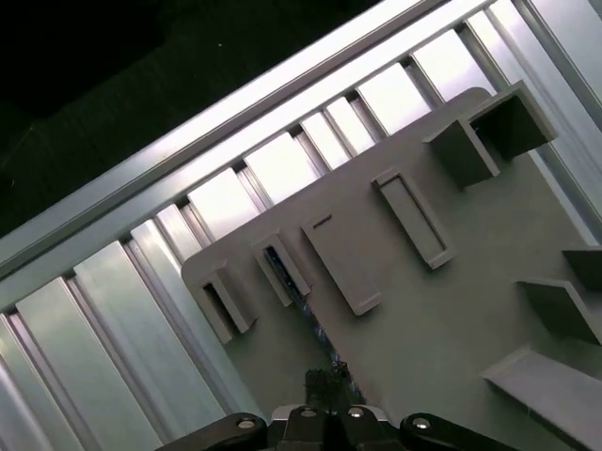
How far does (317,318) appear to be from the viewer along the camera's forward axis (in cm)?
20.9

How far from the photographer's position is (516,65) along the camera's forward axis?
8.73 inches

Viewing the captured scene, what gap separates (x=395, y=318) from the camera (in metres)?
0.208

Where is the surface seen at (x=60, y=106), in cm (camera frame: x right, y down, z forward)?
(-66.5, -34.5, 102.5)

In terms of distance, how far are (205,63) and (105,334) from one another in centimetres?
98.2

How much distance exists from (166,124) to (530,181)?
0.988 metres

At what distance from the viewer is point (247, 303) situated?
0.207 m

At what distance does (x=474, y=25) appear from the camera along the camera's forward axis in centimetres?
22.3

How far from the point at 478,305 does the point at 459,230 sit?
4.4cm

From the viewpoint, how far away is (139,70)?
3.376 ft

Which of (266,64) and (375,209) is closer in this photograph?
(375,209)

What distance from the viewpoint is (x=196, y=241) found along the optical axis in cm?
21.7

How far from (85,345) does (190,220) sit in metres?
0.094

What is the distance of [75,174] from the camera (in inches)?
40.10

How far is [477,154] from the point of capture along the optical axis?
0.576ft

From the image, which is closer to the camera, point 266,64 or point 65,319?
point 65,319

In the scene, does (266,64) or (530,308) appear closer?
(530,308)

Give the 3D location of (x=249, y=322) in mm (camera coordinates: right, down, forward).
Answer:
(-26, 48, 193)

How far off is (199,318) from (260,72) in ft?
3.125

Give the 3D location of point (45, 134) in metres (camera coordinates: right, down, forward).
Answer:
(-0.705, -0.266, 1.023)

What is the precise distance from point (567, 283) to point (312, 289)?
0.406 ft
